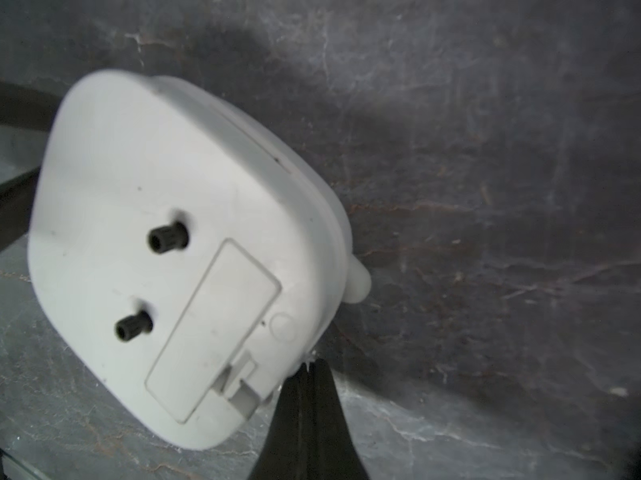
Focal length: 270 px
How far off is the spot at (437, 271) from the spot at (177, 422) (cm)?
9.3 cm.
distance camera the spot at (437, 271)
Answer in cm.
8.9 cm.
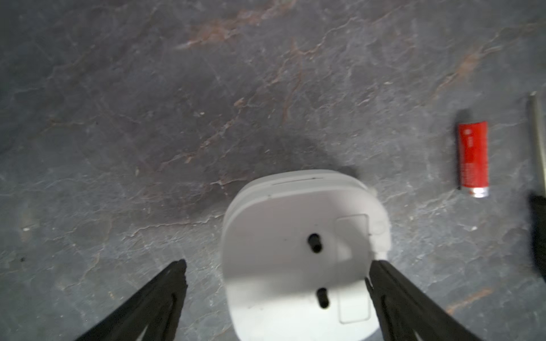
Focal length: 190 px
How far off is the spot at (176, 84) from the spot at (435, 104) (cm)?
16.9 cm.
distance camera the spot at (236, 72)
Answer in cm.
11.7 cm.
